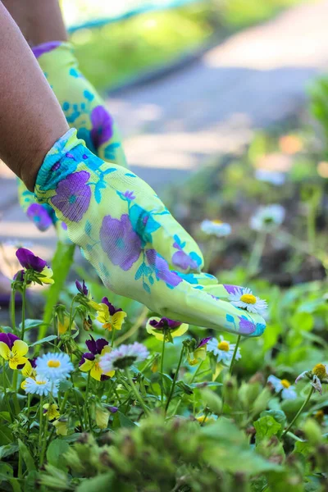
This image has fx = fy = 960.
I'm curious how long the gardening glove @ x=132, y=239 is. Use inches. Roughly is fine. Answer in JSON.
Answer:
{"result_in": 8}
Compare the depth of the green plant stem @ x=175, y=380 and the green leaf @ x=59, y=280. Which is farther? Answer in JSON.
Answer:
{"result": "green leaf"}
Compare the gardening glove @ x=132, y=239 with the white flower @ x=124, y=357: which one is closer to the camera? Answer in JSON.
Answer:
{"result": "white flower"}
